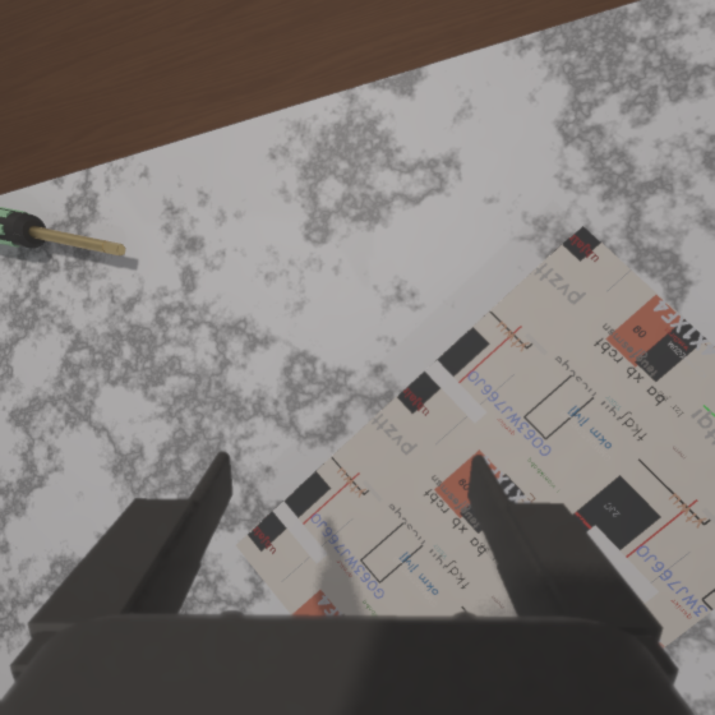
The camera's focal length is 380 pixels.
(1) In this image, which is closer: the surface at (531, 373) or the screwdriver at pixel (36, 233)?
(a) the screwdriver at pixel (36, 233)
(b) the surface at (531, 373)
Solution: (b) the surface at (531, 373)
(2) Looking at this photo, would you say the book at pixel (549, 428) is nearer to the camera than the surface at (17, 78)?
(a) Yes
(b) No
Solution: (a) Yes
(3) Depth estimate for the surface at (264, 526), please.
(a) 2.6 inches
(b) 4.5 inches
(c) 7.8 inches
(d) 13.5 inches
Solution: (c) 7.8 inches
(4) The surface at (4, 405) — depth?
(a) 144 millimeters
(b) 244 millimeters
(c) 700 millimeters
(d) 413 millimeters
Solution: (b) 244 millimeters
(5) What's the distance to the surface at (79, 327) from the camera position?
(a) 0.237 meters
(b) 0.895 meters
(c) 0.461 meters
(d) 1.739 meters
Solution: (a) 0.237 meters
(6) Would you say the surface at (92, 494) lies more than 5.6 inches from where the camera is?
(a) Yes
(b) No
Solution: (a) Yes
